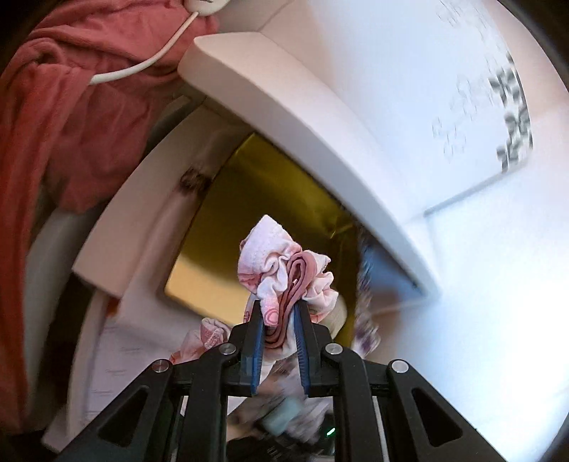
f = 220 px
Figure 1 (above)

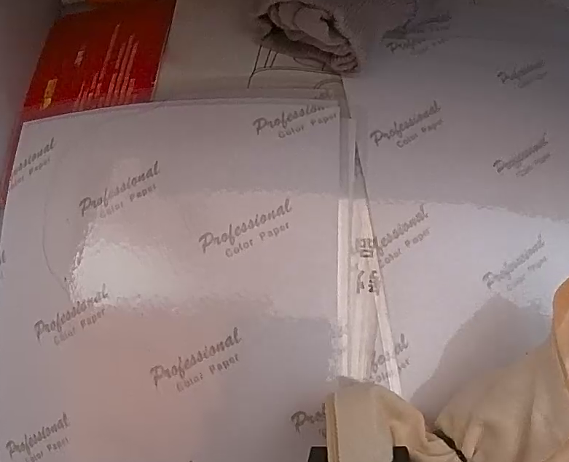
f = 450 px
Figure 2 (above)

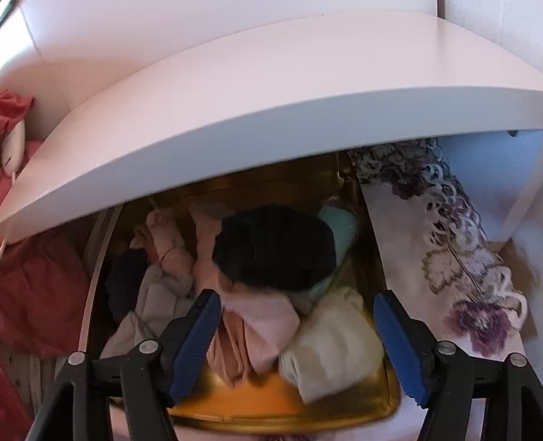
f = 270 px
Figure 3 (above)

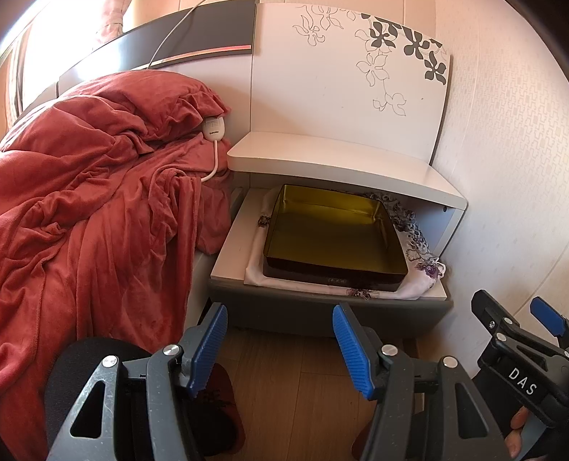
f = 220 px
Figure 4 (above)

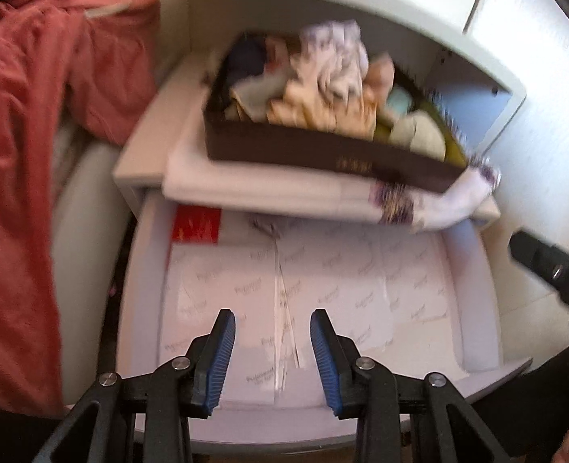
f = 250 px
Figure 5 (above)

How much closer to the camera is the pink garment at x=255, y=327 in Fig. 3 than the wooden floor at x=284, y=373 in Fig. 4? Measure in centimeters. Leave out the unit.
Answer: 30.6
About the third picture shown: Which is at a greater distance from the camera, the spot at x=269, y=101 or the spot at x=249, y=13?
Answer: spot at x=249, y=13
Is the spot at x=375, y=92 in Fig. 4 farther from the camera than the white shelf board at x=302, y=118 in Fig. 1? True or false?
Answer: True.
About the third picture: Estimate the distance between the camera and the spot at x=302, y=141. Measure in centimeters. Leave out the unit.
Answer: 12.1
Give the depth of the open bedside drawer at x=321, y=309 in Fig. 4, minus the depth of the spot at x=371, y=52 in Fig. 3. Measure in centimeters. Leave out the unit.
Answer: 26.6
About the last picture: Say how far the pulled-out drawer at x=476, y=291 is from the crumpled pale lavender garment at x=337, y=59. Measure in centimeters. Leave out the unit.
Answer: 35.6
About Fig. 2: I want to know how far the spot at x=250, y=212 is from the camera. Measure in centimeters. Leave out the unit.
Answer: 17.5
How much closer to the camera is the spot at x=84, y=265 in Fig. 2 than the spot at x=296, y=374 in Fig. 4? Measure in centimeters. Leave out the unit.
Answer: 31.6
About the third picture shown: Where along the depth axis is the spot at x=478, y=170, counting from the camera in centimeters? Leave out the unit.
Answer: 21.1
